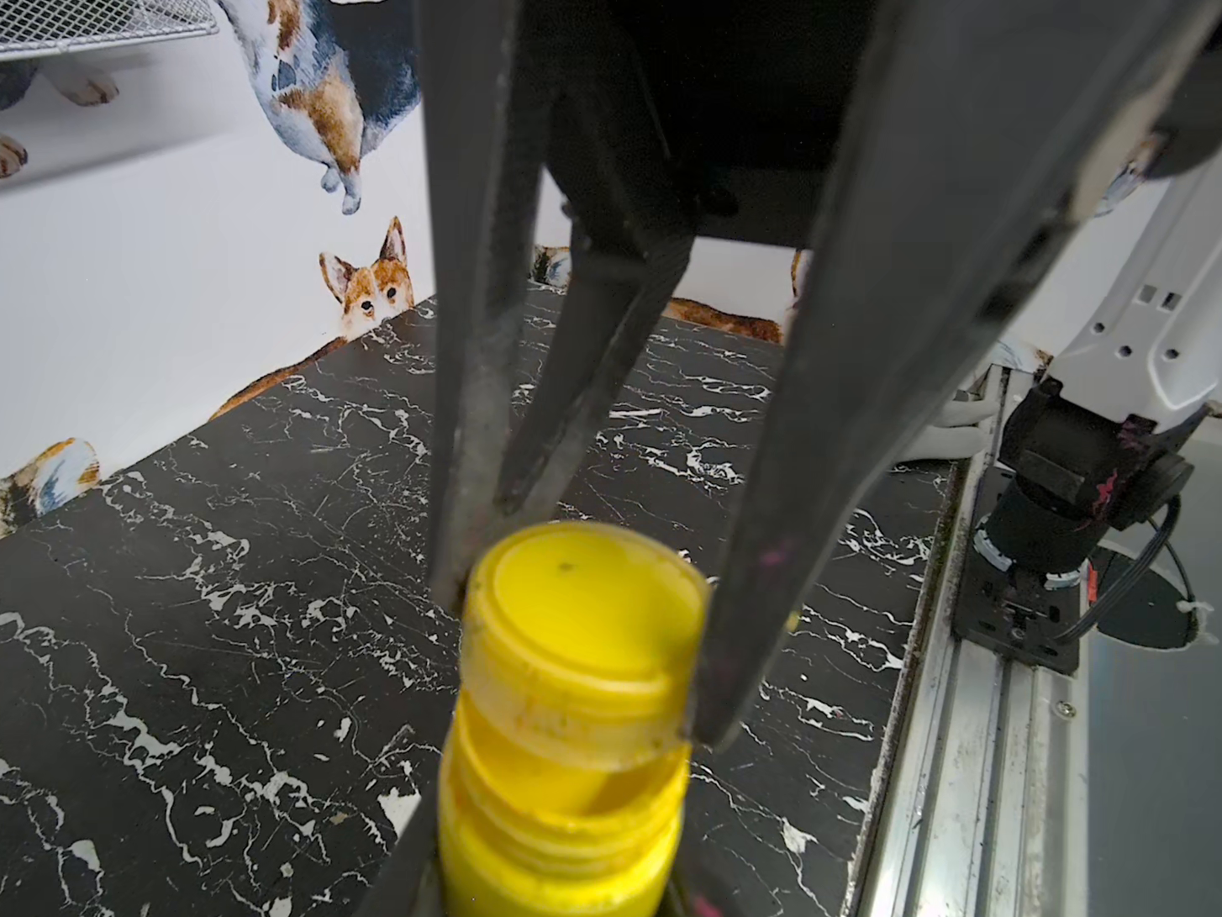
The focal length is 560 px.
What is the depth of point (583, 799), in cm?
6.4
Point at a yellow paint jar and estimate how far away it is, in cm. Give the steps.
Position in the image: (560, 628)
Edges: (447, 739), (688, 774)
Span in the image = √((688 - 447)² + (774 - 739)²) = 244 px
True span ≈ 3.0 cm
Distance = focal length × true span / span in the image = 560 × 3.0 / 244 = 6.9 cm
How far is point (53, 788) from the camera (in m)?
0.347
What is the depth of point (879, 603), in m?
0.424
